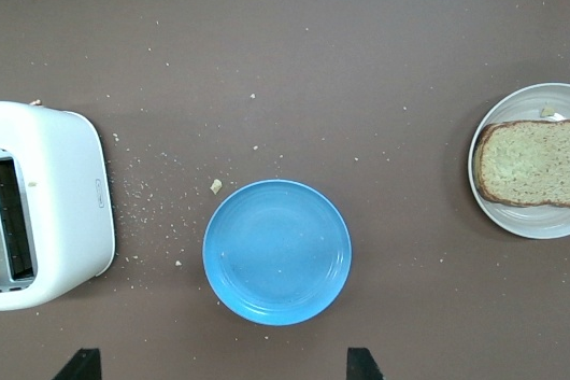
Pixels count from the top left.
### Name the horizontal side of the toaster, as seen in the picture, where the gripper is. Return JSON.
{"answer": "right"}

### Measured against the blue plate seen at <278, 242>, does the toaster sit left or right in the frame? Return JSON.
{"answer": "left"}

### Determine whether a 20 centimeters forward translation of the gripper leaves the fingertips short of the point level with the blue plate seen at <278, 242>. Return JSON.
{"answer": true}

